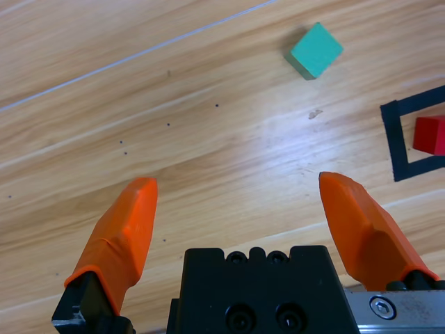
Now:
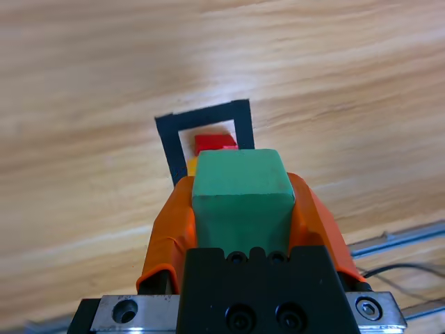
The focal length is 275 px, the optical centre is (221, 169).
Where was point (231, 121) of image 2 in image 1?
out of view
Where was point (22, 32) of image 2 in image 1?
[285, 52]
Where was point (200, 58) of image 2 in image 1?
[424, 47]
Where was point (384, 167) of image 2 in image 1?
out of view
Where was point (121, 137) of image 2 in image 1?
[350, 126]
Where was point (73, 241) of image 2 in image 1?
[299, 226]
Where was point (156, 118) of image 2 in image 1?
[381, 106]
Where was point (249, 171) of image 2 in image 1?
out of view
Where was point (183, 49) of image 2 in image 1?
[408, 43]
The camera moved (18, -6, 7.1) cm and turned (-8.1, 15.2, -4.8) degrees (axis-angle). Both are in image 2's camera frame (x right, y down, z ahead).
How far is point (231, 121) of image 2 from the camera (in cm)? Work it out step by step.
Match in image 1: out of view, so can't triangulate
Estimated depth ≈ 30.2 cm
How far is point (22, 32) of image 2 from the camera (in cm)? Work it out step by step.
Match in image 1: (285, 52)
Lens distortion: small
With the camera's turn undone = (285, 52) rotated by (8.1, -15.2, 4.8) degrees = (224, 10)
Parallax in x = 224 - 22 = 202 px
Pixels from centre = 224 - 221 = 3 px
Depth = (focal length · move right - pixels from centre · move ahead) / parallax = (275 · 18 - 3 · 7.1) / 202 = (4950 - 21.3) / 202 = 4928.7 / 202 = 24.4 cm
